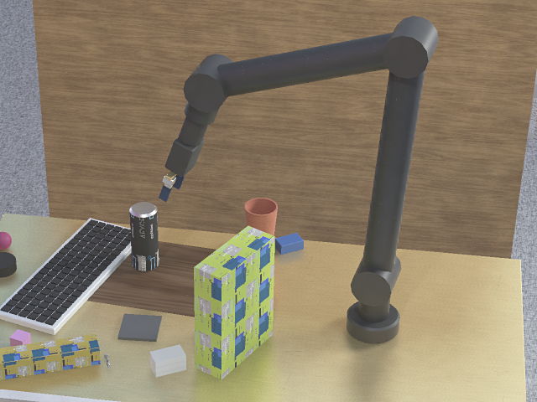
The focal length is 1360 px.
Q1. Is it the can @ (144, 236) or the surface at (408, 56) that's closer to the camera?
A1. The surface at (408, 56).

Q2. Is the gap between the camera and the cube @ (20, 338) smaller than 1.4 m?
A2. No.

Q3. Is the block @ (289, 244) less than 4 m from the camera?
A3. Yes.

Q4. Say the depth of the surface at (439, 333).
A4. 2.51 m.

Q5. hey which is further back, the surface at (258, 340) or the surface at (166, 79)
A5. The surface at (166, 79).

